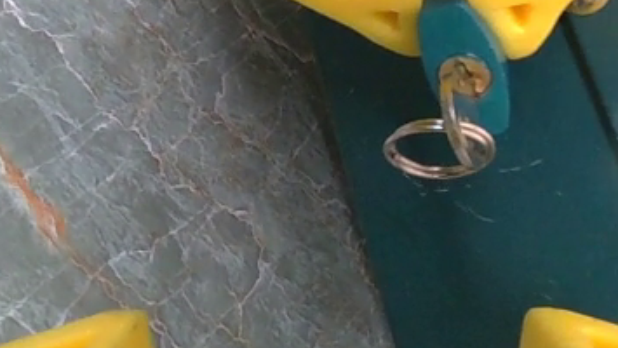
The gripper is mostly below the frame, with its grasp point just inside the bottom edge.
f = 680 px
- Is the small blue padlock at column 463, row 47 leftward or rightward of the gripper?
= right
